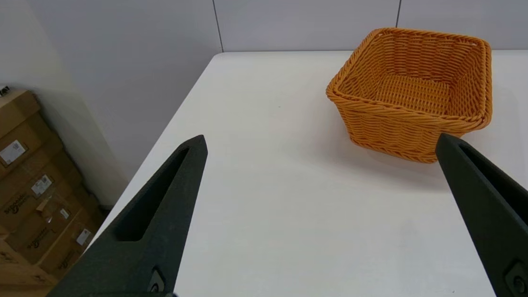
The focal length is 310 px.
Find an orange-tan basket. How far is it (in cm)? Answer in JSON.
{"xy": [412, 93], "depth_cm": 54.1}
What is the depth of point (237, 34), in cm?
68.5
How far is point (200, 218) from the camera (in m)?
0.35
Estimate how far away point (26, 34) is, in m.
0.73
